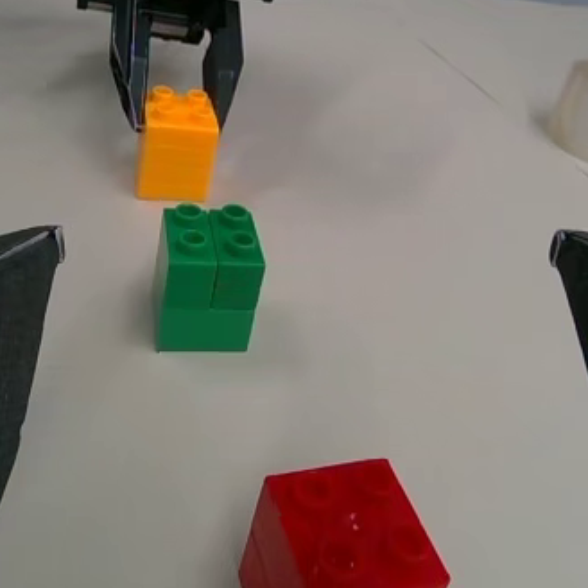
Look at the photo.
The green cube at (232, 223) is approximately 1.5 centimeters in width.
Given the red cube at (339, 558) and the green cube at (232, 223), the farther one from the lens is the green cube.
